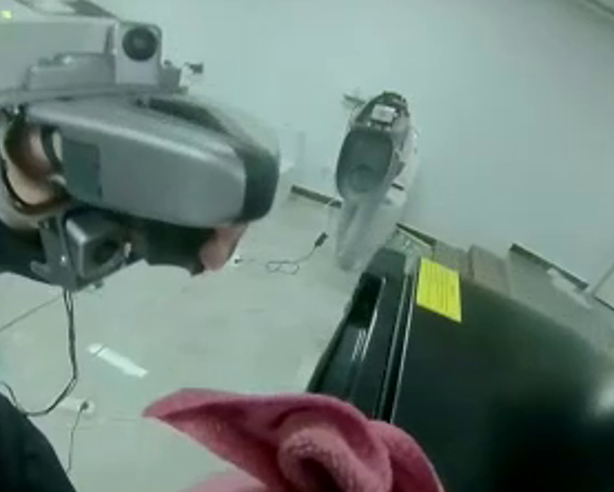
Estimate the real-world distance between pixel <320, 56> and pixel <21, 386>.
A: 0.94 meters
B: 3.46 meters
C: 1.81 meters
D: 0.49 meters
B
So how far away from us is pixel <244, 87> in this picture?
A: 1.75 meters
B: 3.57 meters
B
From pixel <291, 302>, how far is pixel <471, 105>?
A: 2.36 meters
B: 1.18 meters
A
